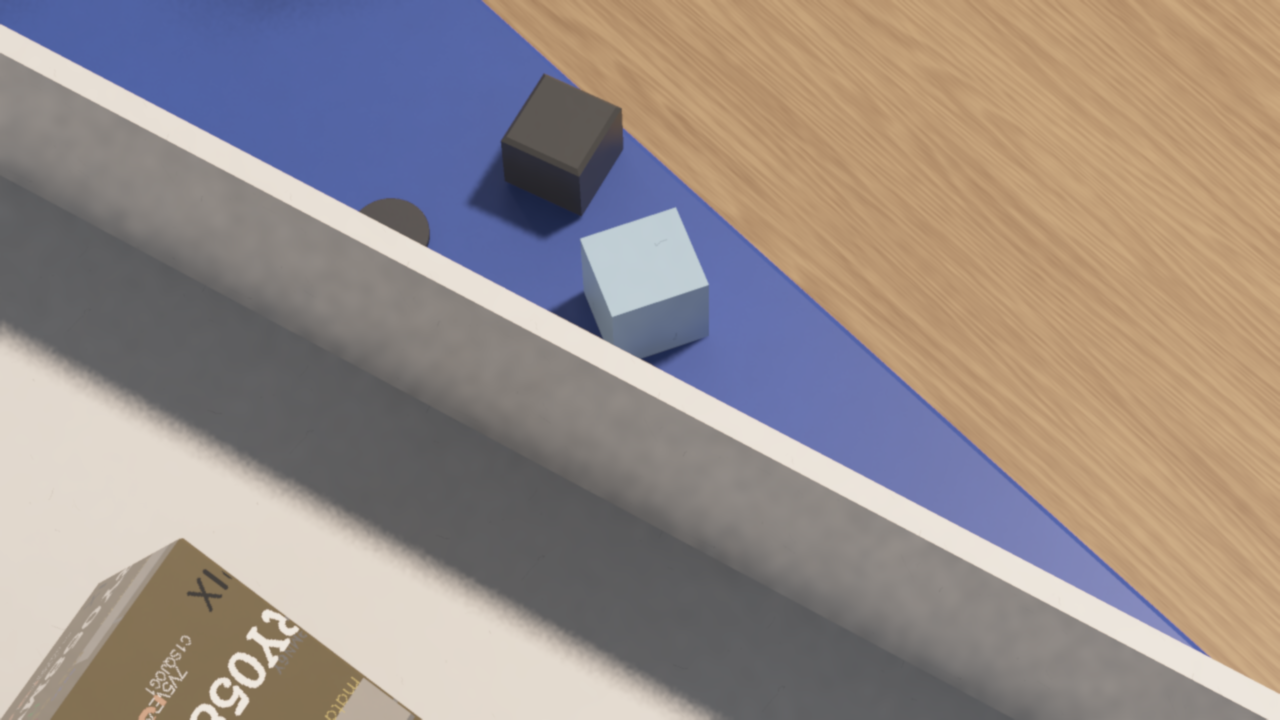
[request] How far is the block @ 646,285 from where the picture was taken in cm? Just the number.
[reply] 87
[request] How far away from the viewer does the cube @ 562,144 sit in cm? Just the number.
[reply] 90
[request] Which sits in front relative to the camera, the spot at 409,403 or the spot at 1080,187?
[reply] spot at 409,403
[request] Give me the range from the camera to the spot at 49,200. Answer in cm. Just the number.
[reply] 91
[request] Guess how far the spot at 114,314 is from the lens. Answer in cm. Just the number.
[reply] 90
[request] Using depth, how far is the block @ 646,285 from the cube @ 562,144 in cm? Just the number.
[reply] 5
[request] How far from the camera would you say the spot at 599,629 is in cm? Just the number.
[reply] 86
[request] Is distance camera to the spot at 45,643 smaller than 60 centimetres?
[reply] No.
